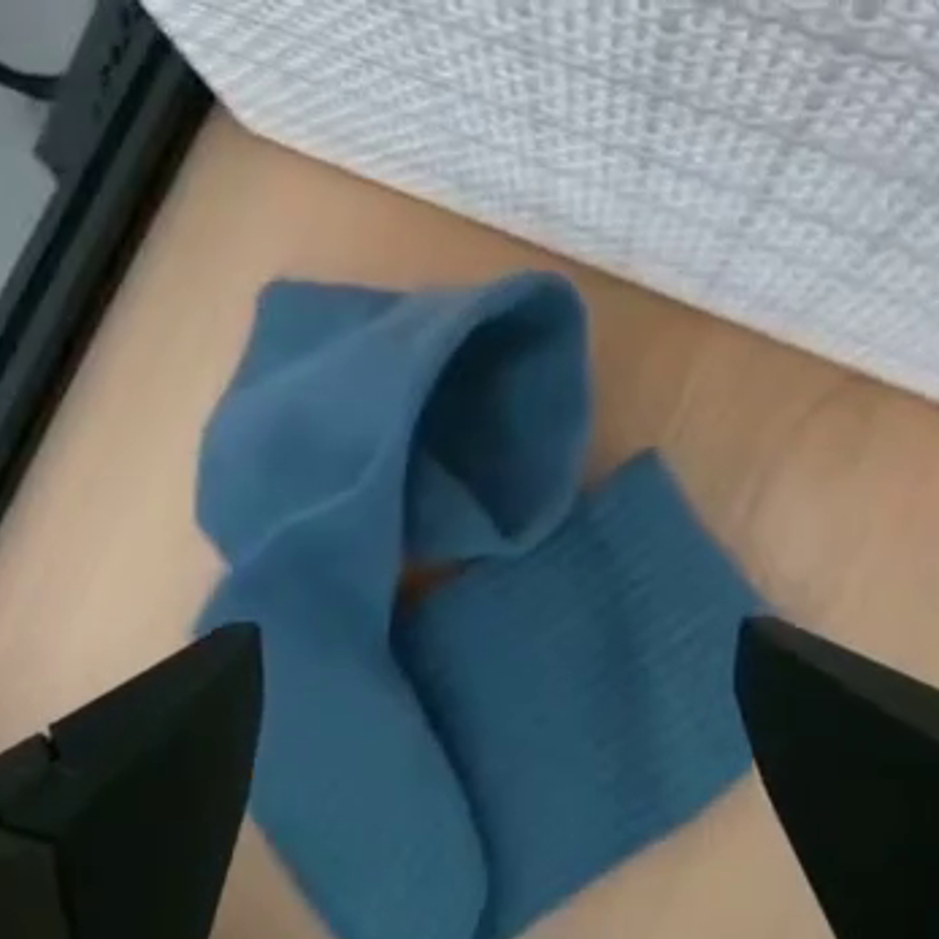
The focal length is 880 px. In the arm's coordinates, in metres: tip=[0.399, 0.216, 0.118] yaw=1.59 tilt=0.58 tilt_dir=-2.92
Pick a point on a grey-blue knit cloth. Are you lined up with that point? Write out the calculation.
Grey-blue knit cloth: pixel (461, 650)
Going straight down, the gripper lands at: (516, 667)
Error right in the image ~ -0.014 m
Error up in the image ~ 0.004 m
Image right, in the arm's axes = (cos(yaw), sin(yaw)) = (cos(1.59), sin(1.59)) = (-0.019, 1.000)
Image up, in the arm's axes = (-sin(yaw), cos(yaw)) = (-1.000, -0.019)
Move = error right * image right + error up * image up = -0.014 * (-0.019, 1.000) + 0.004 * (-1.000, -0.019) = (-0.004, -0.014) m
Target = tip + move = (0.399, 0.216) + (-0.004, -0.014) = (0.395, 0.202) m
Length of the move = sqrt((-0.004)**2 + (-0.014)**2) = 0.015 m
Lined up (within 0.02 m)? 0.015 < 0.02, so yes
